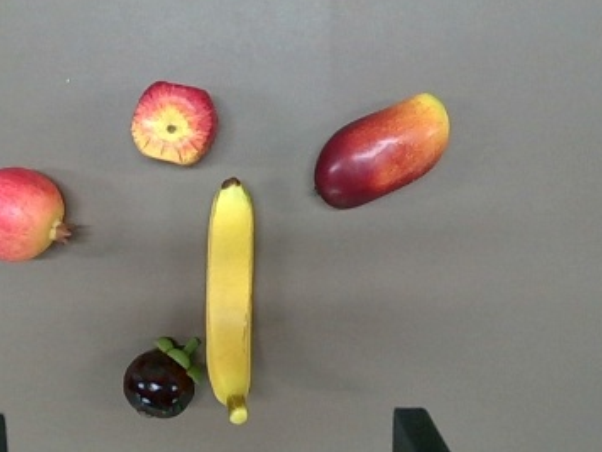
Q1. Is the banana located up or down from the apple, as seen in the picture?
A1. down

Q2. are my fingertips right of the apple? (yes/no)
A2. Yes.

